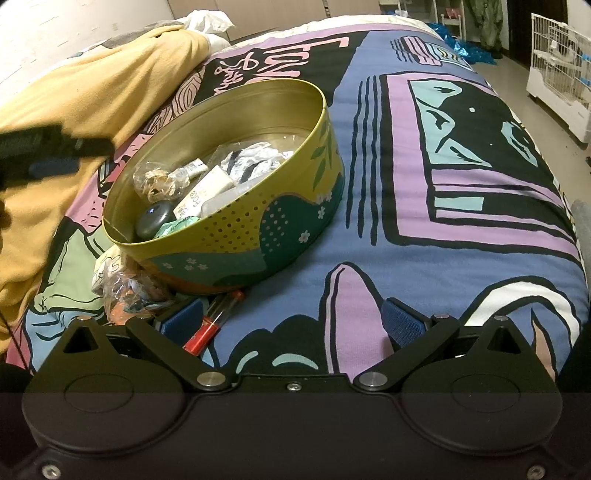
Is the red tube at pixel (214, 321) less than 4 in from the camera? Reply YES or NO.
NO

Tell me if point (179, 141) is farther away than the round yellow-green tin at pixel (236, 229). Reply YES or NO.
YES

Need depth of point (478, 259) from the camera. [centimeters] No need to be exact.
Point (478, 259) sits about 18 cm away.

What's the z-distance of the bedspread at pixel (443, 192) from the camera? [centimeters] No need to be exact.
I'd say 23 cm.

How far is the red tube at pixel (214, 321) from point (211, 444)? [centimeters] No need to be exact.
About 20 cm, straight-line.

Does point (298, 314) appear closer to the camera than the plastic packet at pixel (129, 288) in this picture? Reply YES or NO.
YES

